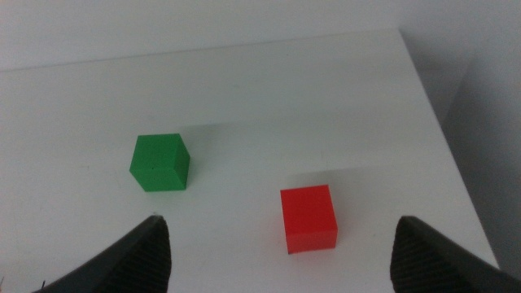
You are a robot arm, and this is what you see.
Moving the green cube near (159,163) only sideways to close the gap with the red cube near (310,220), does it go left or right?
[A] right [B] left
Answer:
A
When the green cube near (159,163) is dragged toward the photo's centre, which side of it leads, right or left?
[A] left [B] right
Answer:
B
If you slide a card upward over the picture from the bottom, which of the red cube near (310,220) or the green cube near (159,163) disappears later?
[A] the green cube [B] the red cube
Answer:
A
